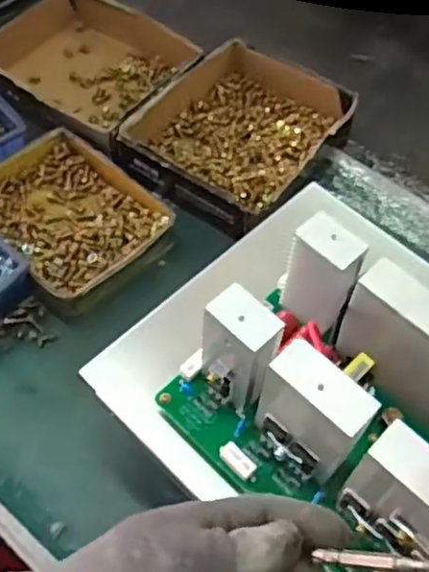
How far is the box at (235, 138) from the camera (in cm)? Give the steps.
Endpoints: (173, 199), (306, 69)
Physical span: about 20.0 cm
Apparent span = sqrt((306 - 173)^2 + (199 - 69)^2) = 186 px
Focal length: about 650 px
Distance = focal length * physical span / apparent span = 650 * 20.0 / 186 = 69.9 cm
